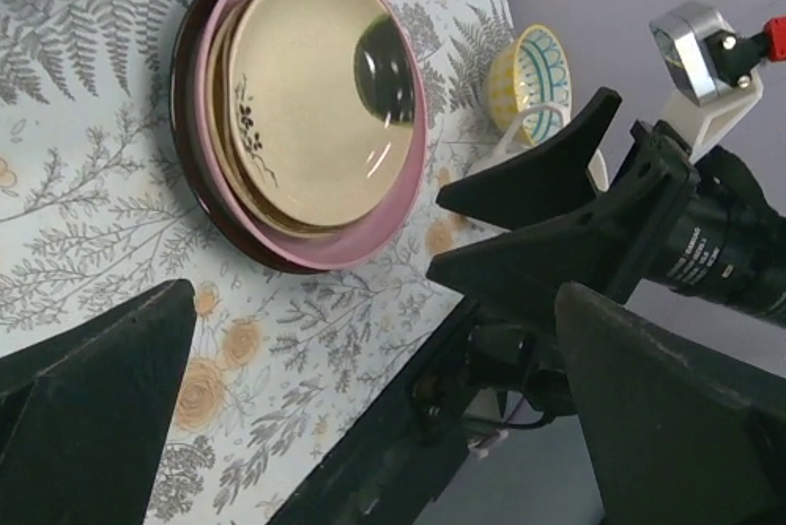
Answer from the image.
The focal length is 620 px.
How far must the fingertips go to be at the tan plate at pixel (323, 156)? Estimated at 243 millimetres.
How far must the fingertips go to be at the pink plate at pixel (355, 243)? Estimated at 264 millimetres.
